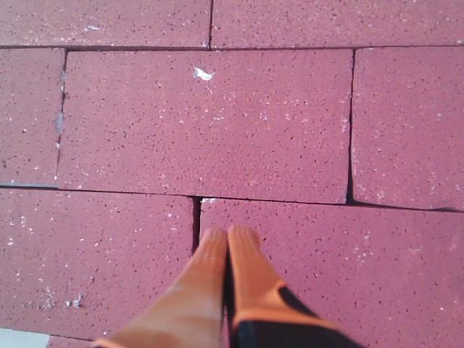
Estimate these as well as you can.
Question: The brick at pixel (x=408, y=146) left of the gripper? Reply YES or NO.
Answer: NO

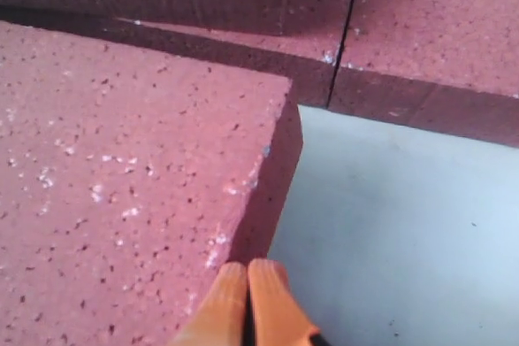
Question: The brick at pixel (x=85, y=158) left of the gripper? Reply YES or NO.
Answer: YES

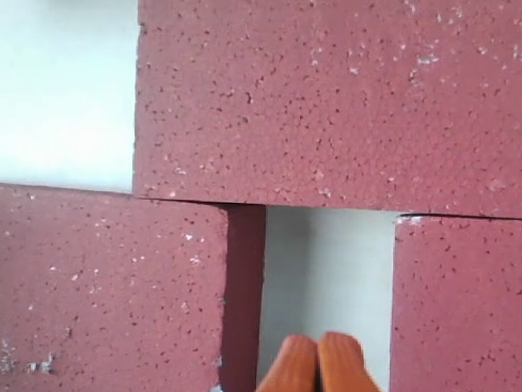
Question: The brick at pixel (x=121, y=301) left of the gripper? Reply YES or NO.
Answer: YES

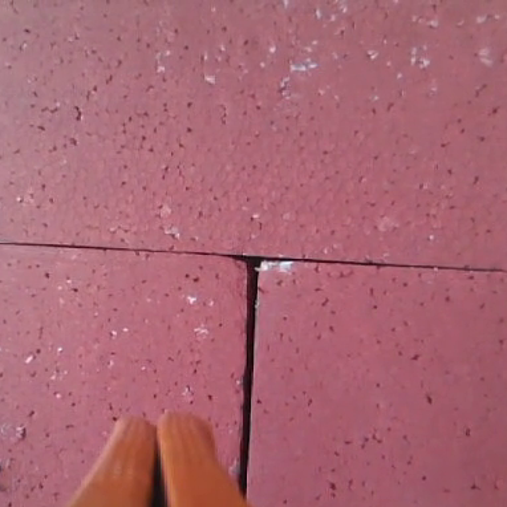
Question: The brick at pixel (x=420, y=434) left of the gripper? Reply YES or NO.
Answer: NO

